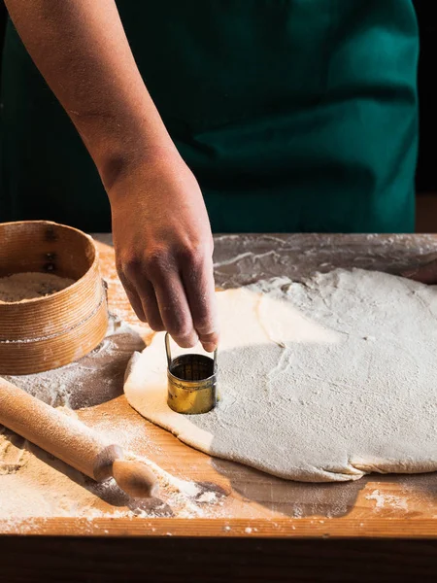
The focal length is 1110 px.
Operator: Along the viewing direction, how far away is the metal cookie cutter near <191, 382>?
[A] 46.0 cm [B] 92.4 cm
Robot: [B]
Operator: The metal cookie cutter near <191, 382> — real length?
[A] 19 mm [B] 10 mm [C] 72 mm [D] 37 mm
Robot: [C]
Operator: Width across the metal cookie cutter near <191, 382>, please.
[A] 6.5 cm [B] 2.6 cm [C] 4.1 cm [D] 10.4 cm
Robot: [C]
